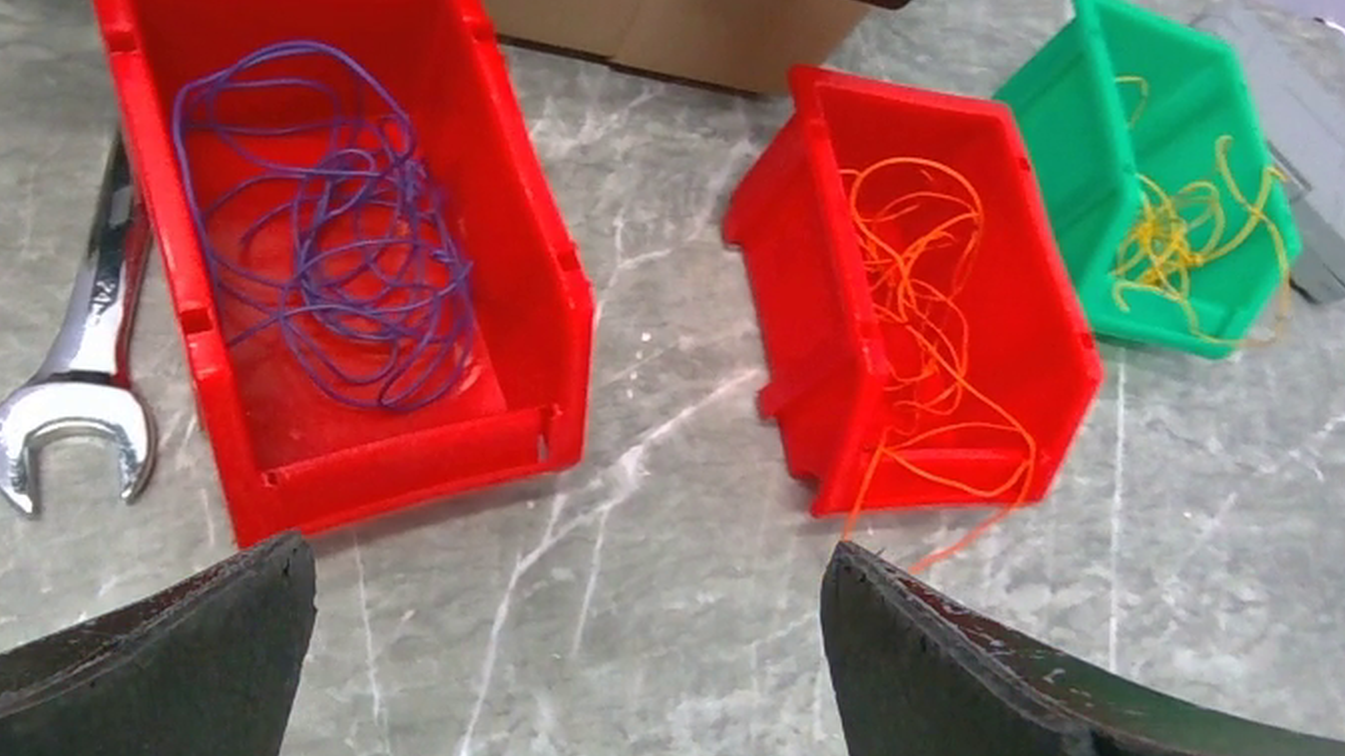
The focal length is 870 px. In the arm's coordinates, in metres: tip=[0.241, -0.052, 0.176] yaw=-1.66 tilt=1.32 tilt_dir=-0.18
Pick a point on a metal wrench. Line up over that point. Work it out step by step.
Metal wrench: at (78, 401)
Where the gripper would land: (412, 689)
Error right in the picture ≈ -0.119 m
Error up in the picture ≈ 0.083 m
Picture right, in the arm's axes = (cos(yaw), sin(yaw)) = (cos(-1.66), sin(-1.66)) = (-0.089, -0.996)
Picture up, in the arm's axes = (-sin(yaw), cos(yaw)) = (0.996, -0.089)
Move = error right × picture right + error up × picture up = -0.119 × (-0.089, -0.996) + 0.083 × (0.996, -0.089) = (0.093, 0.111) m
New position = tip + move = (0.241, -0.052) + (0.093, 0.111) = (0.334, 0.059) m
Length of the move = √(0.093² + 0.111²) = 0.145 m
Lined up already (within 0.02 m)? 0.145 ≥ 0.02, so no
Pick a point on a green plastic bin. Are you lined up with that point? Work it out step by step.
Green plastic bin: at (1066, 96)
Where the gripper would land: (412, 689)
Error right in the picture ≈ 0.301 m
Error up in the picture ≈ 0.316 m
Picture right, in the arm's axes = (cos(yaw), sin(yaw)) = (cos(-1.66), sin(-1.66)) = (-0.089, -0.996)
Picture up, in the arm's axes = (-sin(yaw), cos(yaw)) = (0.996, -0.089)
Move = error right × picture right + error up × picture up = 0.301 × (-0.089, -0.996) + 0.316 × (0.996, -0.089) = (0.288, -0.328) m
New position = tip + move = (0.241, -0.052) + (0.288, -0.328) = (0.529, -0.380) m
Length of the move = √(0.288² + (-0.328)²) = 0.436 m
Lined up (within 0.02 m)? 0.436 ≥ 0.02, so no
